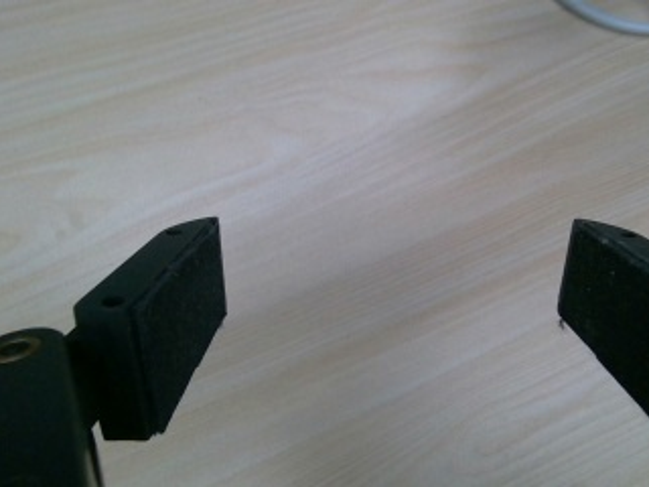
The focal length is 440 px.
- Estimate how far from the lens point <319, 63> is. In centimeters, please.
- ~23.2 cm
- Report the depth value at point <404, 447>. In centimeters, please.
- ~18.4 cm
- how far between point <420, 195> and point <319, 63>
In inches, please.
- ~3.5 in
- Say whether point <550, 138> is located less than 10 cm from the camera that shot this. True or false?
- false
